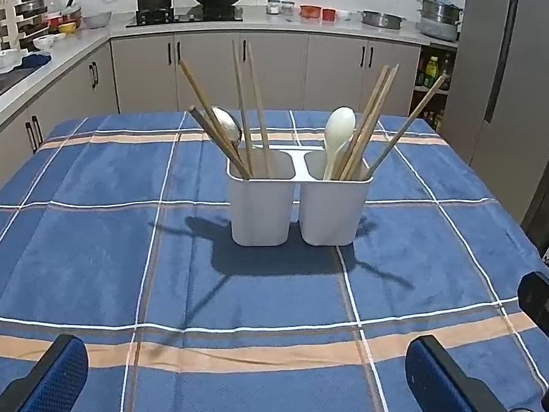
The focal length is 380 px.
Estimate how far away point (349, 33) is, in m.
2.013
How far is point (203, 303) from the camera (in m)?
0.365
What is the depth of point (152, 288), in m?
0.379
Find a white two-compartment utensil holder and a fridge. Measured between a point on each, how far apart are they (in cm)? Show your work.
White two-compartment utensil holder: pixel (333, 206), depth ≈ 39.6 cm
Fridge: pixel (533, 32), depth ≈ 109.2 cm
Difference across the image ≈ 138.8 cm
Depth difference = 109.2 - 39.6 = 69.6 cm
Distance = √(difference across the image² + depth difference²) = √(138.8² + 69.6²) = 155.3 cm
